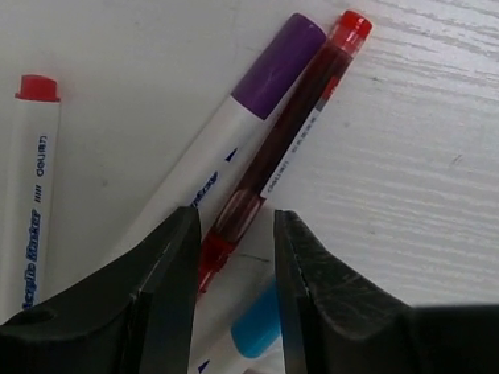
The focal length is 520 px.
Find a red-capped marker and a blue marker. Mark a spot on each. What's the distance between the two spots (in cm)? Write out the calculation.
Red-capped marker: pixel (32, 142), depth ≈ 15.1 cm
Blue marker: pixel (214, 370), depth ≈ 16.0 cm
Gap in the image plane ≈ 8.8 cm
Depth gap = 16.0 − 15.1 = 0.9 cm
Distance = √(gap in the image plane² + depth gap²) = √(8.8² + 0.9²) = 8.8 cm
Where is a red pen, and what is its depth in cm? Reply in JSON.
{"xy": [322, 75], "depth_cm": 14.7}
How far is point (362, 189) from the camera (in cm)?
15.5
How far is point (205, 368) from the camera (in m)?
0.160
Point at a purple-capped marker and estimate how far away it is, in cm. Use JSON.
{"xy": [190, 185], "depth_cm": 15.6}
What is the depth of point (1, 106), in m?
0.158
